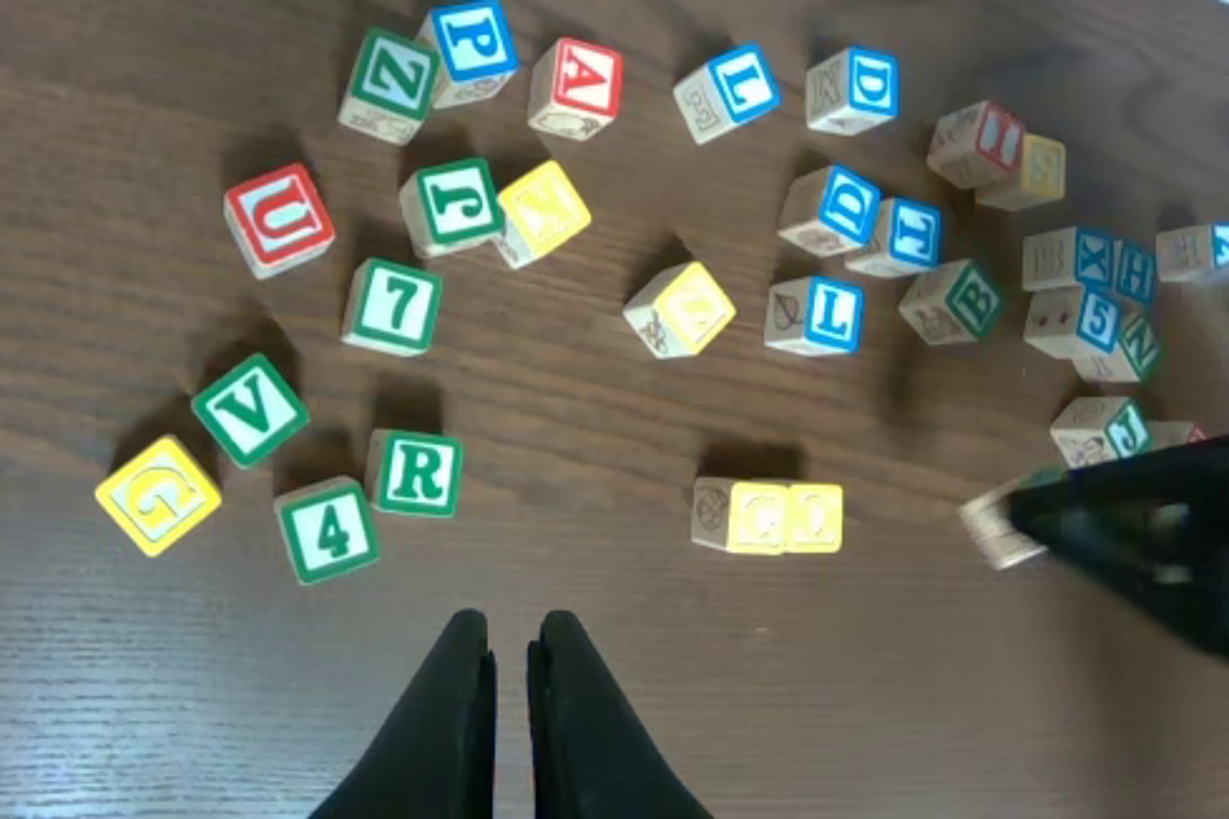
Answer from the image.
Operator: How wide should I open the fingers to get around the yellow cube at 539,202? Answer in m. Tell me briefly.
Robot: Edge to edge, the yellow cube at 539,202 spans 0.037 m.
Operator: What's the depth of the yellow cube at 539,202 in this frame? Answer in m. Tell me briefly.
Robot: The yellow cube at 539,202 is at a depth of 0.326 m.
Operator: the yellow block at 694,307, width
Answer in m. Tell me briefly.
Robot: Measured across, the yellow block at 694,307 comes to 0.030 m.
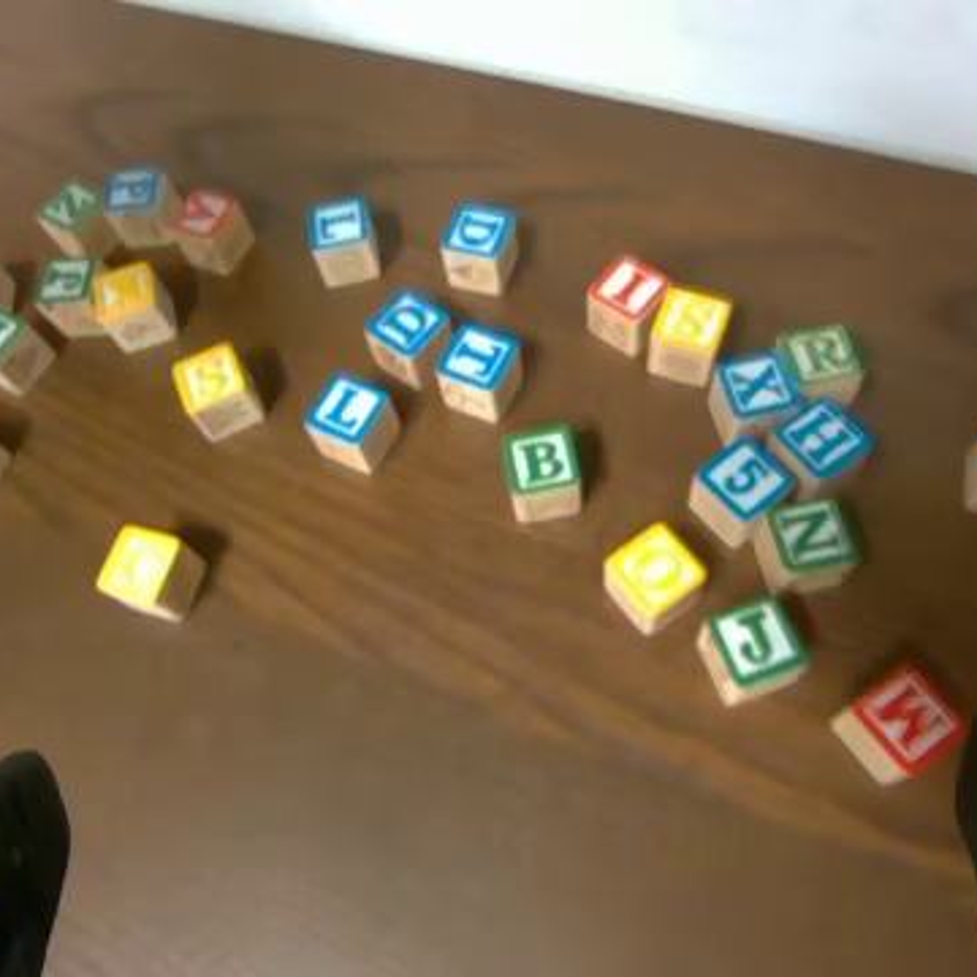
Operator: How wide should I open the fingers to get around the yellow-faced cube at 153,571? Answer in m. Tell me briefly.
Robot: Edge to edge, the yellow-faced cube at 153,571 spans 0.039 m.
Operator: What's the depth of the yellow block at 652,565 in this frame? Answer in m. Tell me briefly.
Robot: The yellow block at 652,565 is at a depth of 0.357 m.
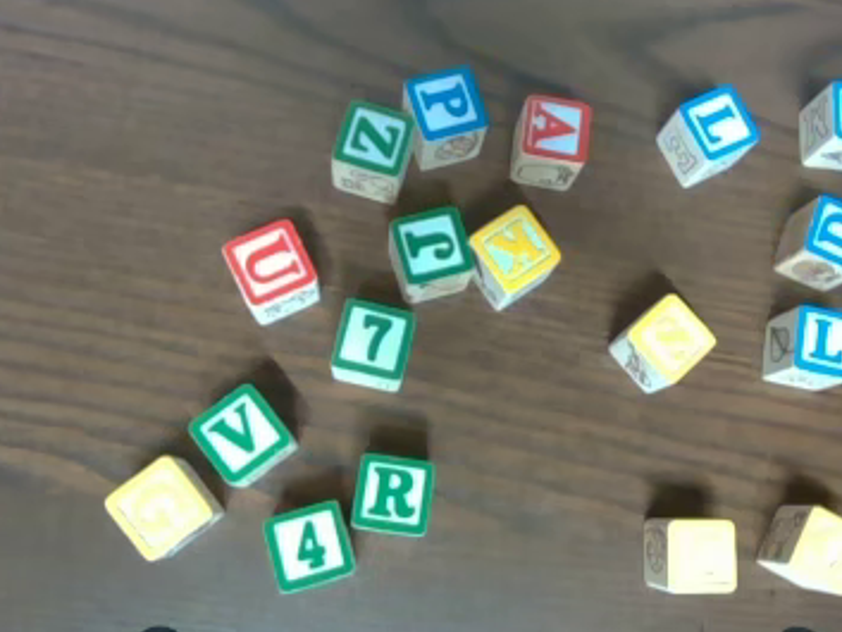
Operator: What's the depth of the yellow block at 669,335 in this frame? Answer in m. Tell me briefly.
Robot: The yellow block at 669,335 is at a depth of 0.336 m.
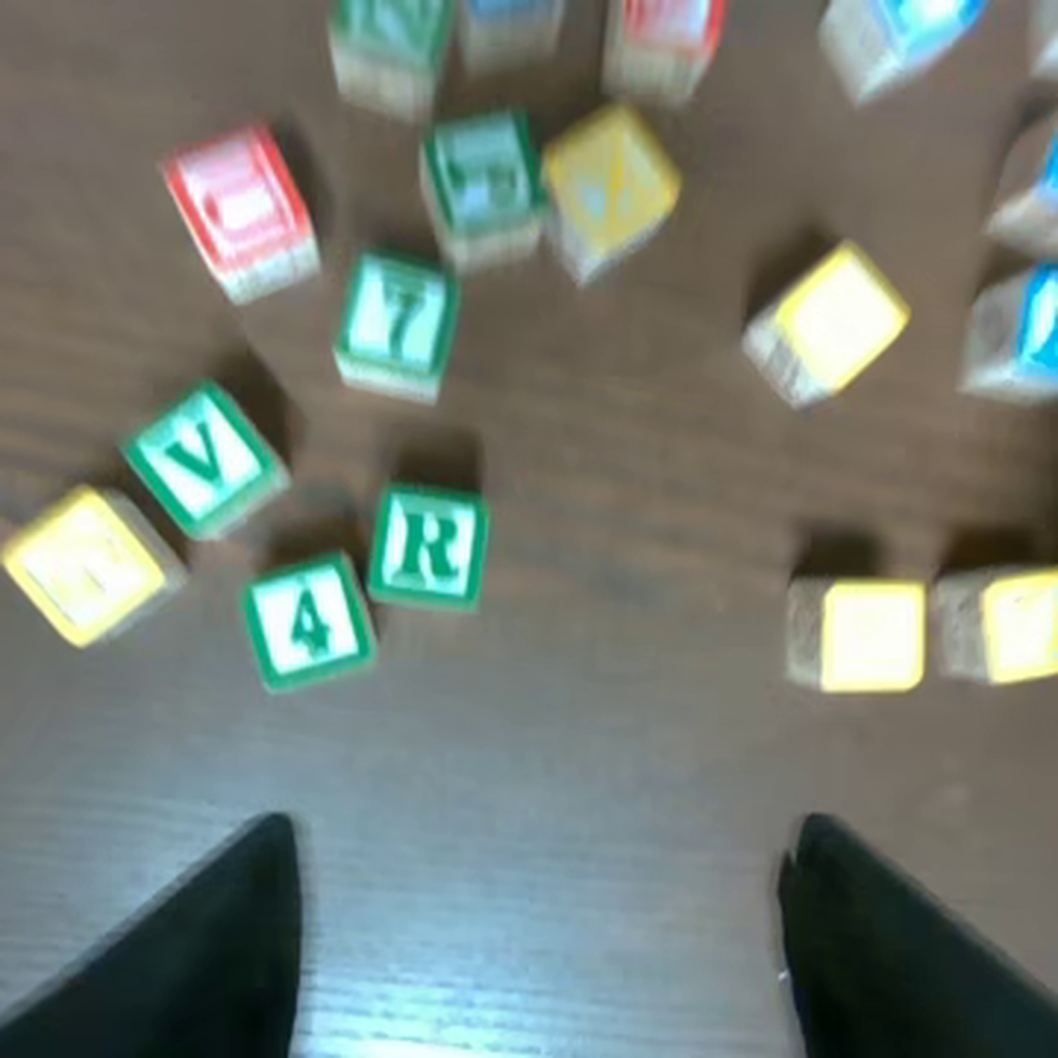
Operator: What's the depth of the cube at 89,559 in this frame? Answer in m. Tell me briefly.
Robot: The cube at 89,559 is at a depth of 0.250 m.
